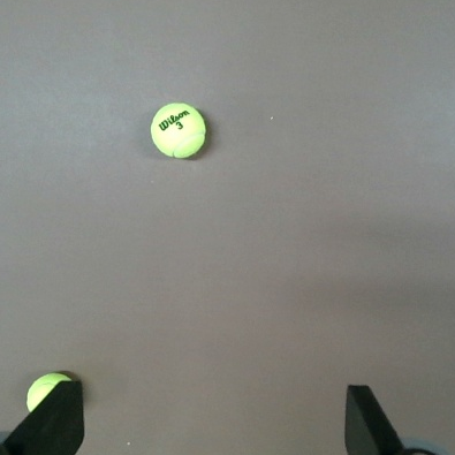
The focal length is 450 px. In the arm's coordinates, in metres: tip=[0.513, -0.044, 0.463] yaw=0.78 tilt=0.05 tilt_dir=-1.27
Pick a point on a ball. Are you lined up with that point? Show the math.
Ball: pixel (179, 127)
Going straight down, the gripper lands at: (243, 241)
Error right in the picture ~ -0.076 m
Error up in the picture ~ 0.151 m
Picture right, in the arm's axes = (cos(yaw), sin(yaw)) = (cos(0.78), sin(0.78)) = (0.711, 0.703)
Picture up, in the arm's axes = (-sin(yaw), cos(yaw)) = (-0.703, 0.711)
Move = error right * picture right + error up * picture up = -0.076 * (0.711, 0.703) + 0.151 * (-0.703, 0.711) = (-0.160, 0.054) m
Target = tip + move = (0.513, -0.044) + (-0.160, 0.054) = (0.353, 0.010) m
Distance to move = sqrt((-0.160)**2 + 0.054**2) = 0.169 m
Lined up (within 0.02 m)? 0.169 >= 0.02, so no
